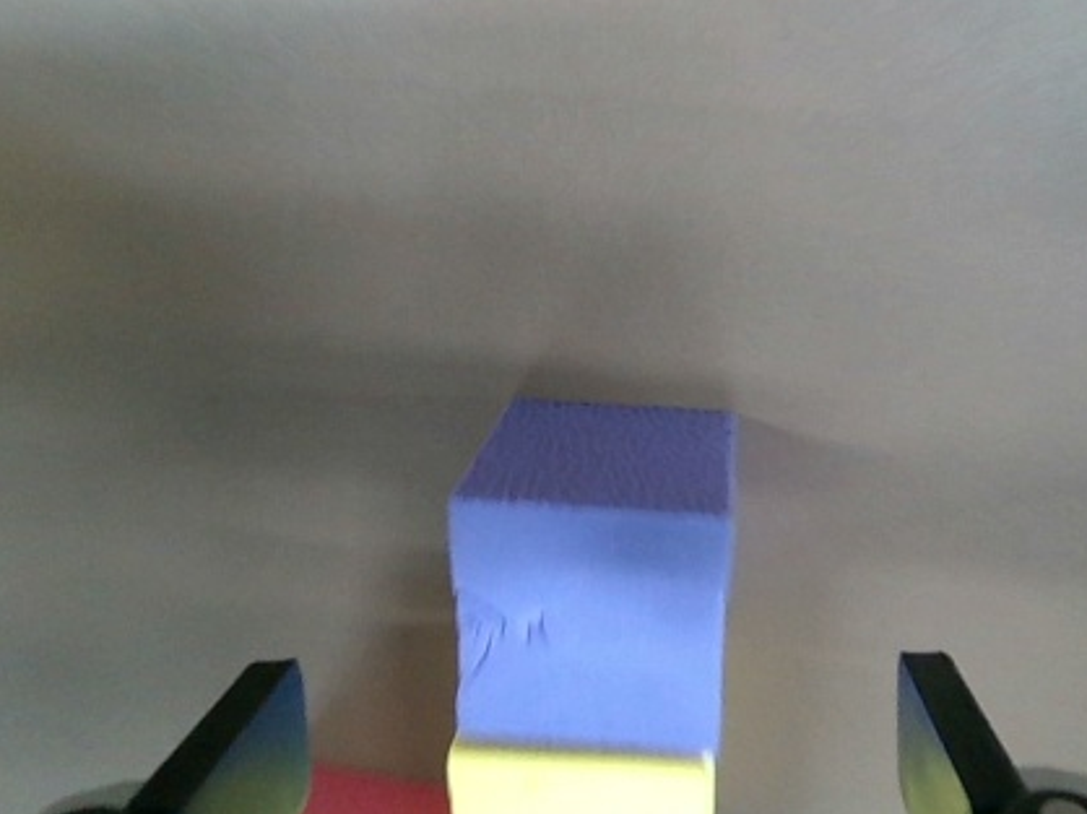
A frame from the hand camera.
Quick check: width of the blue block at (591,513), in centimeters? 5.9 cm
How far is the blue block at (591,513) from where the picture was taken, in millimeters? 206 mm
